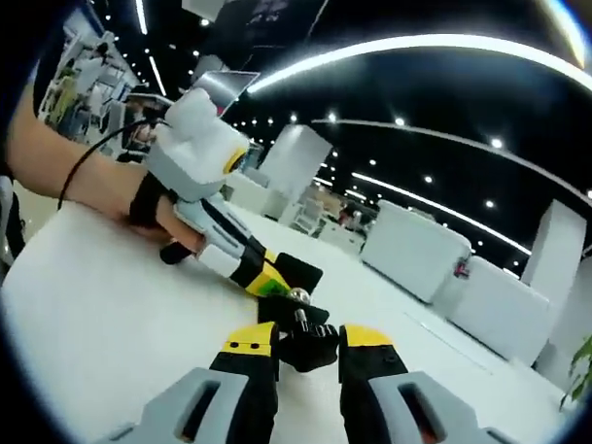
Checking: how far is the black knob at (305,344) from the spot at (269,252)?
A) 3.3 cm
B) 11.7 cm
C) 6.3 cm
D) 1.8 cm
B)

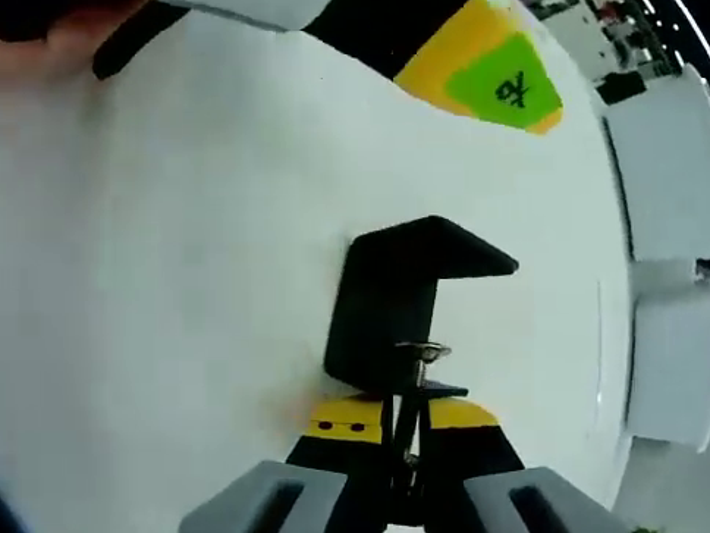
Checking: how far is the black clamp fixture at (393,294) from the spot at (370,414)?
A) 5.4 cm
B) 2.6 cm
A)

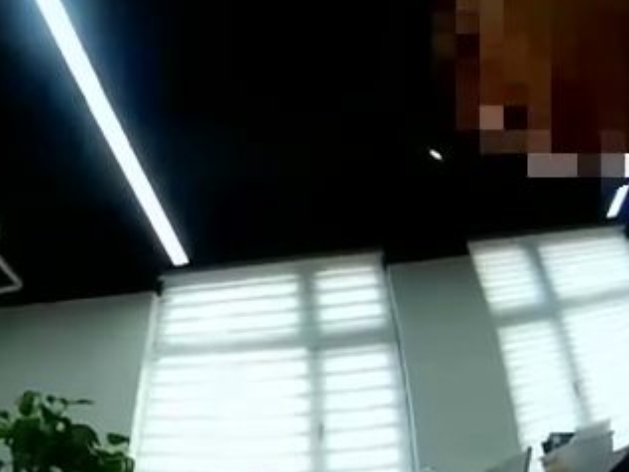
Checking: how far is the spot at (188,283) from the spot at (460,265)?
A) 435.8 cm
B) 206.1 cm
B)

